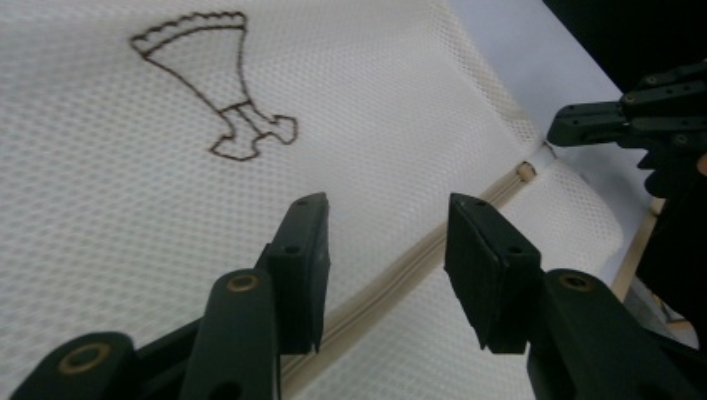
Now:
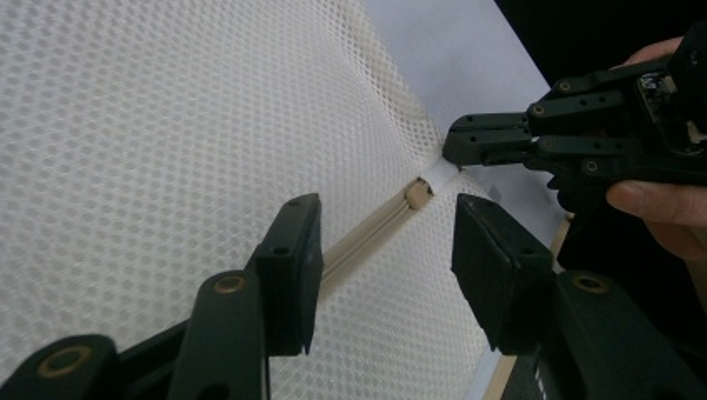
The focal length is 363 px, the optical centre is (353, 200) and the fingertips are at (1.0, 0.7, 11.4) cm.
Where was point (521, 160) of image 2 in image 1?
[616, 139]
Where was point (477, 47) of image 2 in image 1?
[557, 65]
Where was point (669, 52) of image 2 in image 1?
out of view
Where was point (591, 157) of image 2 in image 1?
[680, 132]
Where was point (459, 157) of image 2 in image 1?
[563, 139]
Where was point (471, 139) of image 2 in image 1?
[573, 122]
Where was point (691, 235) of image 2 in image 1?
out of view
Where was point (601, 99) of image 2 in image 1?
[685, 87]
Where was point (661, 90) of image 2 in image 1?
out of view
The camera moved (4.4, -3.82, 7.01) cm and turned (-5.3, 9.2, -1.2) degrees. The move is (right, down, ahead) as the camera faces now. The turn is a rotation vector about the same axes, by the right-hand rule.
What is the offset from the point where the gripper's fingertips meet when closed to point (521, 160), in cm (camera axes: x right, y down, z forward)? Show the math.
Same point in image 1: (616, 139)
Lens distortion: small
Corrected for the turn = (616, 139) rotated by (5.3, -9.2, 1.2) degrees = (541, 116)
Shift in y = 116 - 160 = -44 px
Pixels from centre = 116 - 200 = -84 px
Depth = (focal length × move down - pixels from centre × move ahead) / shift = (363 × (-3.82) - (-84) × 7.01) / (-44) = (-1386.66 - (-588.84)) / (-44) = -797.82 / (-44) = 18.1 cm
Right of the camera = (x - centre x) × depth / focal length = (521 - 353) × 18.1 / 363 = 8.4 cm
Down from the camera = (y - centre y) × depth / focal length = (160 - 200) × 18.1 / 363 = -2.0 cm
Offset = (right, down, depth) - fingertips = (8.4, -2.0, 18.1) - (1.0, 0.7, 11.4) = (7.4, -2.7, 6.7) cm
Would the fingertips close on that exact spot? no
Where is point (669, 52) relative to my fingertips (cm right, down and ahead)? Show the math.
Same point in image 1: out of view, so can't triangulate
Depth by eye ≈ 18.5 cm
Right of the camera = (x - centre x) × depth / focal length = (669 - 353) × 18.5 / 363 = 16.1 cm
Down from the camera = (y - centre y) × depth / focal length = (52 - 200) × 18.5 / 363 = -7.5 cm
Offset = (right, down, depth) - fingertips = (16.1, -7.5, 18.5) - (1.0, 0.7, 11.4) = (15.1, -8.2, 7.1) cm
Would the fingertips close on that exact spot? no
